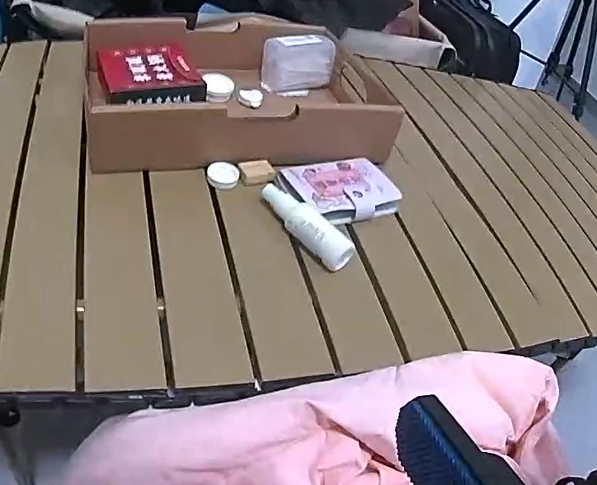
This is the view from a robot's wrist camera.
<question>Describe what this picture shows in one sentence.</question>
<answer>A slatted tan table holds an open cardboard box with several items in it, and a few small objects lie in front of the box, with pink fabric at the near edge.</answer>
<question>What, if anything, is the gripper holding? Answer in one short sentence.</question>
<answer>The gripper does not appear to be holding anything.</answer>
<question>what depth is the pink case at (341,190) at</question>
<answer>around 46.6 cm</answer>
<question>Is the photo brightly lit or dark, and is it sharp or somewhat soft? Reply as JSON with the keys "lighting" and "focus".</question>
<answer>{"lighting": "bright", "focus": "somewhat soft"}</answer>
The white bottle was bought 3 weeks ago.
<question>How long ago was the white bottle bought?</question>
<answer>3 weeks ago</answer>
